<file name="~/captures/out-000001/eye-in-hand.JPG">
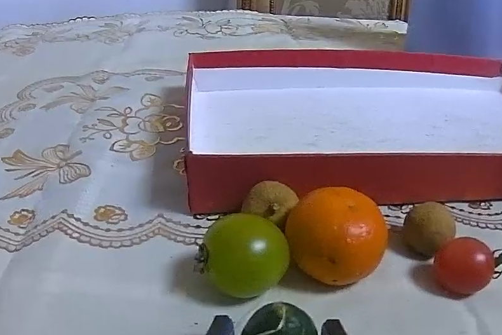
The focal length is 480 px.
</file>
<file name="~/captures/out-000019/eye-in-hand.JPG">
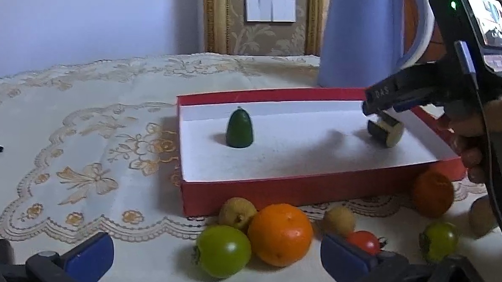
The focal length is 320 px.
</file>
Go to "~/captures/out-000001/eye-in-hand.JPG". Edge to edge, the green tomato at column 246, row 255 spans 35 mm.
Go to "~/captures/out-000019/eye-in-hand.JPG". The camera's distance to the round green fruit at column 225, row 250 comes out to 187 mm.
